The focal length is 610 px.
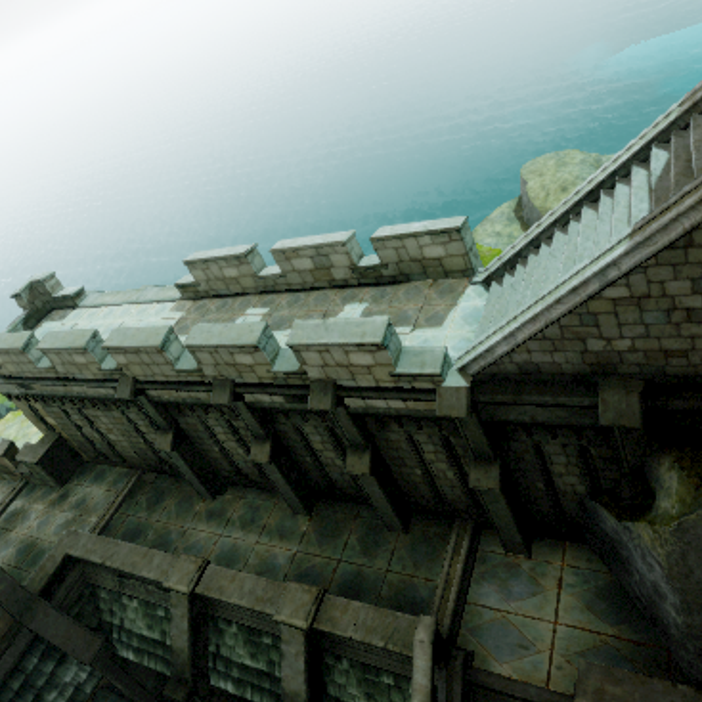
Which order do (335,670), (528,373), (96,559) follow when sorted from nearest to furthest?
(528,373), (335,670), (96,559)

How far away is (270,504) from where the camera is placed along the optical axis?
1809cm

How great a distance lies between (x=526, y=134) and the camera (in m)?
74.6

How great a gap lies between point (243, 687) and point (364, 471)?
6.46 m

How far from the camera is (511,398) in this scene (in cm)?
1118

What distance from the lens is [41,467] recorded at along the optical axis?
2148 centimetres

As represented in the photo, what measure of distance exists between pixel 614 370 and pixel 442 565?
22.1ft

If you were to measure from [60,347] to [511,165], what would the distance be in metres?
67.7

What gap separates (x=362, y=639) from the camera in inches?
538

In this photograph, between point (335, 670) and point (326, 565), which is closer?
point (335, 670)

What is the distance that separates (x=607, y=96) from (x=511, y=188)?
58.7 feet

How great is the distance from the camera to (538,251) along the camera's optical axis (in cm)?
1238

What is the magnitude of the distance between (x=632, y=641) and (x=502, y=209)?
16298mm

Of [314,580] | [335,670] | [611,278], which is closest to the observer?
[611,278]

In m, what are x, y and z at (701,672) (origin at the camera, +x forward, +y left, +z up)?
(11.56, -5.73, -5.13)

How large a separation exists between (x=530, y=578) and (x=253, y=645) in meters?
6.81

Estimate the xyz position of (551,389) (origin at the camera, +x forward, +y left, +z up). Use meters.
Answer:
(10.92, -3.39, -0.54)

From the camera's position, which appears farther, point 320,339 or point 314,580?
point 314,580

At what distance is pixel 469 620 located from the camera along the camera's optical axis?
14.0 metres

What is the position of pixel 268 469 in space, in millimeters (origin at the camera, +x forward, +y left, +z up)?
(16272, 2154, -2867)

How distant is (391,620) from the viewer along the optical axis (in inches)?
540

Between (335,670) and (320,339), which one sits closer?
(320,339)

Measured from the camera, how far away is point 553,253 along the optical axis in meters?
11.4
